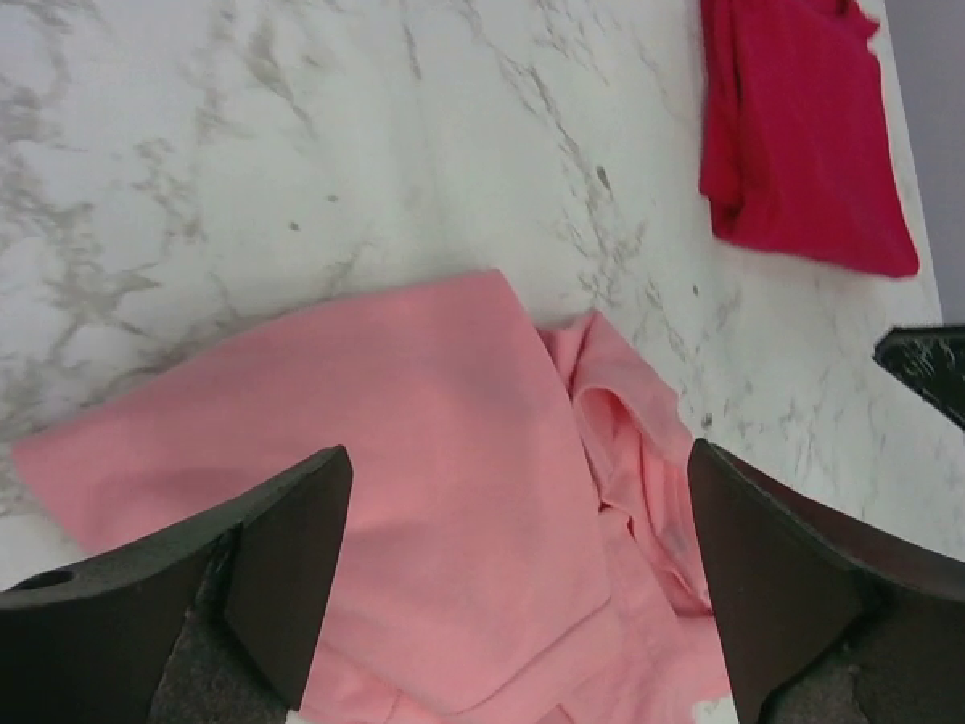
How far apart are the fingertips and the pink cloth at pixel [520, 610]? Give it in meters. It measures 0.151 metres.
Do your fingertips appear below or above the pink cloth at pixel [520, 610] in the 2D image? In the 2D image, the fingertips are above the pink cloth at pixel [520, 610].
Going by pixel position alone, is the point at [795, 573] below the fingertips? Yes.
